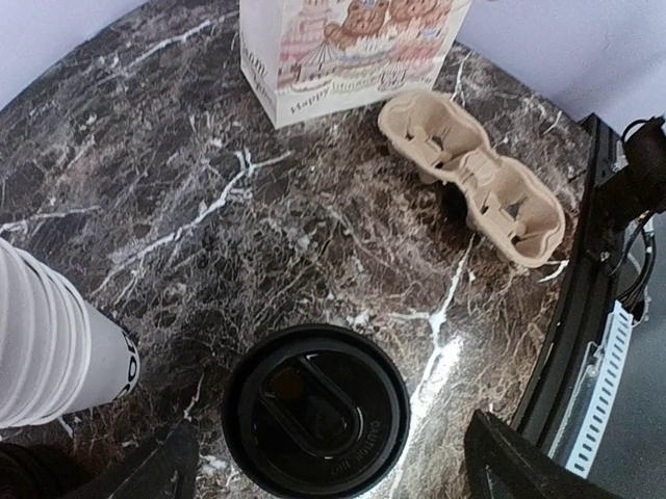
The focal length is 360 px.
What forward distance along the approach axis separates the fingertips from the printed paper bag located at (317, 57)?
a) 0.136m
b) 0.504m
c) 0.070m
d) 0.261m

d

What forward distance along the approach axis separates the fingertips from the brown pulp cup carrier located at (429, 129)?
a) 0.473m
b) 0.321m

b

What forward distance along the approach axis separates the fingertips from the black lid located at (315, 420)?
a) 0.073m
b) 0.040m
c) 0.135m
d) 0.249m

b

so is the brown pulp cup carrier located at (429, 129) left of the tool tip or what
a) Yes
b) No

b

am I lined up on the printed paper bag located at (317, 57) to within 0.05m
a) No
b) Yes

a

